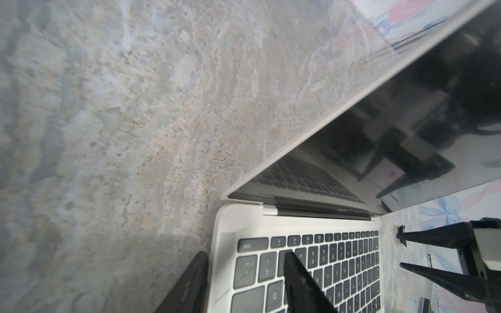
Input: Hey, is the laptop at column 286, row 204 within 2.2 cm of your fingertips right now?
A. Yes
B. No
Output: B. No
